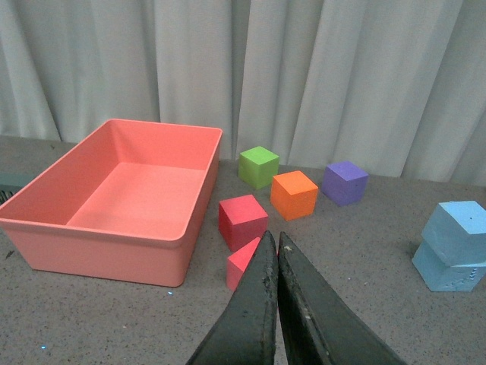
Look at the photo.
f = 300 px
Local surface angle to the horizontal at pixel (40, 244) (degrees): 84
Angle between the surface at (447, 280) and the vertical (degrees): 3
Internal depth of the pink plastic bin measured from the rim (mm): 100
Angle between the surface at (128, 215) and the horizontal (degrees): 0
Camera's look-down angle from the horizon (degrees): 32
